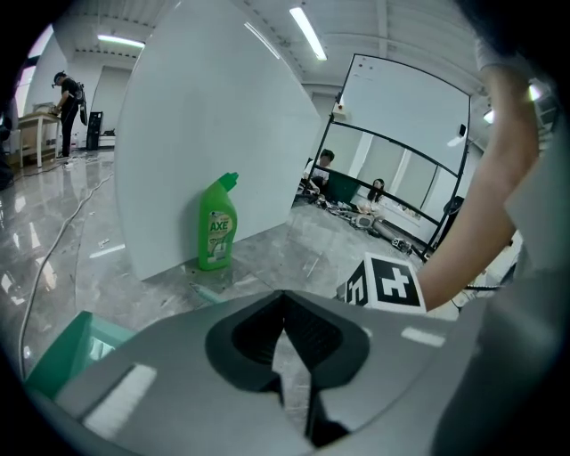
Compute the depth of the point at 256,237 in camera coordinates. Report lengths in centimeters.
approx. 49.1 centimeters
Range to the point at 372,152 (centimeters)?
approx. 218.3 centimeters
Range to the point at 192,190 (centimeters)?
approx. 22.8 centimeters
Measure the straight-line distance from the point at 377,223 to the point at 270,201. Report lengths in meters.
approx. 1.112 meters
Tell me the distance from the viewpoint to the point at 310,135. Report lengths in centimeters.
approx. 48.4 centimeters
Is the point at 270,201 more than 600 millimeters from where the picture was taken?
no
